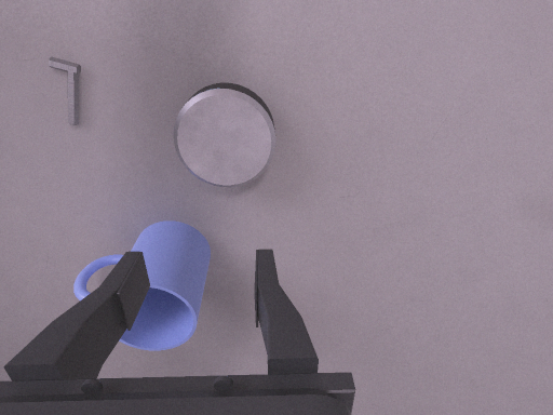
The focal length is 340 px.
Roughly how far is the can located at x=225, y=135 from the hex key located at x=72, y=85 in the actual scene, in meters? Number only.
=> 0.132
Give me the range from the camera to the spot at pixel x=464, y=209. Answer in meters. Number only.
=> 0.362
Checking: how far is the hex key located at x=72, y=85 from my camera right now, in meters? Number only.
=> 0.276
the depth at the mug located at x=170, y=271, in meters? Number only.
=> 0.289
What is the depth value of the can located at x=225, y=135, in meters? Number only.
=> 0.274
